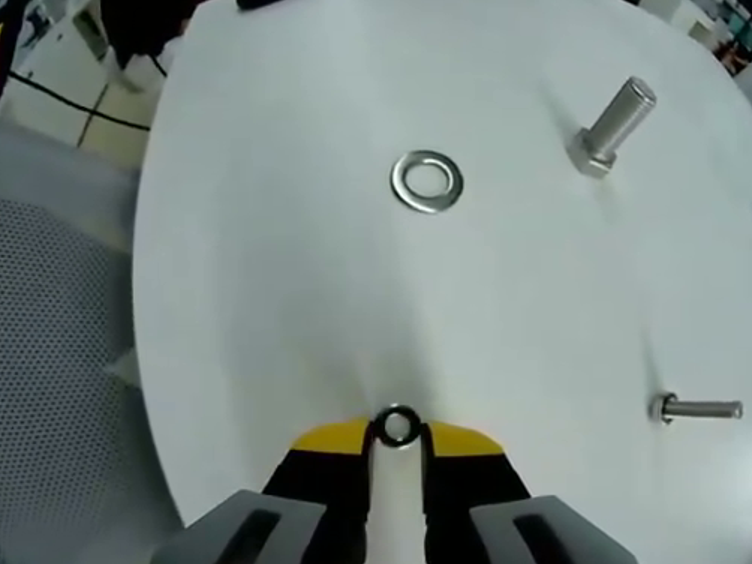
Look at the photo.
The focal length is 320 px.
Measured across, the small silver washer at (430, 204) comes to 3.5 cm.
